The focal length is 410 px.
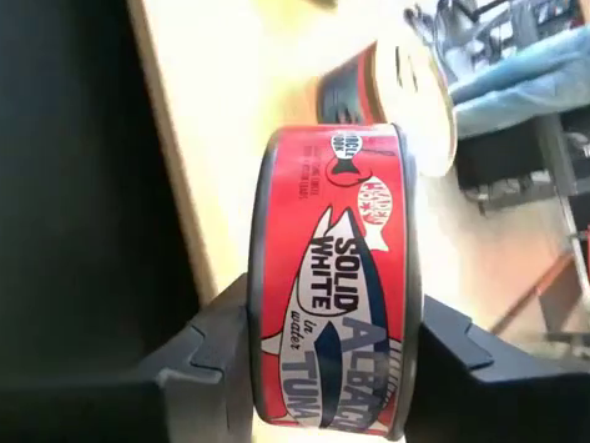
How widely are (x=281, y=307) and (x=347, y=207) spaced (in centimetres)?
2.3

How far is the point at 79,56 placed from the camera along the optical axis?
185 mm

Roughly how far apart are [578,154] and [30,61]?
3.090m

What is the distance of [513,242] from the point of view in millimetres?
3101

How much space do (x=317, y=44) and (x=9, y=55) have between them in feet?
0.521

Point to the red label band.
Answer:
(334, 184)

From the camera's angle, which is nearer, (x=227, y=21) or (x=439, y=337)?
(x=439, y=337)

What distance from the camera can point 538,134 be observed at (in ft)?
7.606

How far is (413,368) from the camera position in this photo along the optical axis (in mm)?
77

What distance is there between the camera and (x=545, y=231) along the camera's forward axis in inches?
147.49

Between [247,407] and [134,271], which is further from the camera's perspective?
[134,271]

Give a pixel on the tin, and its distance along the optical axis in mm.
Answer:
(334, 277), 76 mm

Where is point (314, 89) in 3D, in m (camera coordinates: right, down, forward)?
(0.011, -0.076, 0.235)

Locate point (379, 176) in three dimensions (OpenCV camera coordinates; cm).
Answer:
(1.7, -0.9, 8.2)

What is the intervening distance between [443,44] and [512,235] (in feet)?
4.930

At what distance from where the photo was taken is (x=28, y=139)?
16.3 centimetres

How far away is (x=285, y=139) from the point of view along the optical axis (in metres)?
0.093

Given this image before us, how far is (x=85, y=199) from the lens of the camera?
17.5 centimetres
